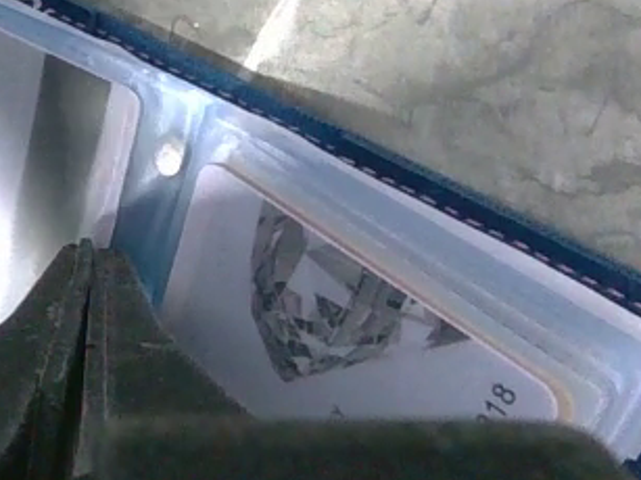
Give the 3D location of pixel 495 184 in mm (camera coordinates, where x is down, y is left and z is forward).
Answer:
(-7, -21, 121)

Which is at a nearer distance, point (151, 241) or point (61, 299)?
point (61, 299)

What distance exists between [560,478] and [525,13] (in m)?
0.086

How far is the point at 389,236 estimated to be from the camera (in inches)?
4.92

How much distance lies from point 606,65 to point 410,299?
0.124 ft

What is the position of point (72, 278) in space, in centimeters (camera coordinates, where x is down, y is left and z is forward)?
(0.6, 3.4, 12.3)

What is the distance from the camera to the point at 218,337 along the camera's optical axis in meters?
0.138

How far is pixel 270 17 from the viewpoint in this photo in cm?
12.6

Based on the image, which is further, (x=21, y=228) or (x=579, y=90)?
(x=21, y=228)

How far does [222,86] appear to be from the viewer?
133 millimetres

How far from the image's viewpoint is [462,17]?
115mm

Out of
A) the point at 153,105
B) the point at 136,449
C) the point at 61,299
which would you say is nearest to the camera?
the point at 136,449

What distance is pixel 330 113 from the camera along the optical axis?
12.7cm

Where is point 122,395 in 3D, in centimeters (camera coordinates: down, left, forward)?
(1.5, 1.9, 8.5)

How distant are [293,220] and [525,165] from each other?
31 millimetres

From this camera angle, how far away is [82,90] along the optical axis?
0.459 ft

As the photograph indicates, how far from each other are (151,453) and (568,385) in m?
0.096

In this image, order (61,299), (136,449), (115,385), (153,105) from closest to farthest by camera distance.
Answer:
(136,449)
(115,385)
(61,299)
(153,105)

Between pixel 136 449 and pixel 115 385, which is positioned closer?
pixel 136 449

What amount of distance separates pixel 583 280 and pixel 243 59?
53mm

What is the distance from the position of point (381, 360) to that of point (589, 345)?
0.026m

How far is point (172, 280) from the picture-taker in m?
0.140

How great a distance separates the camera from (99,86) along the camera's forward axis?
5.45 inches
